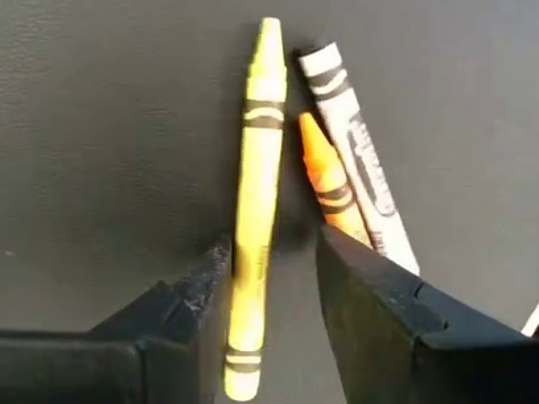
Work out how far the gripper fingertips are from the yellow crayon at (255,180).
It's 0.022 m.
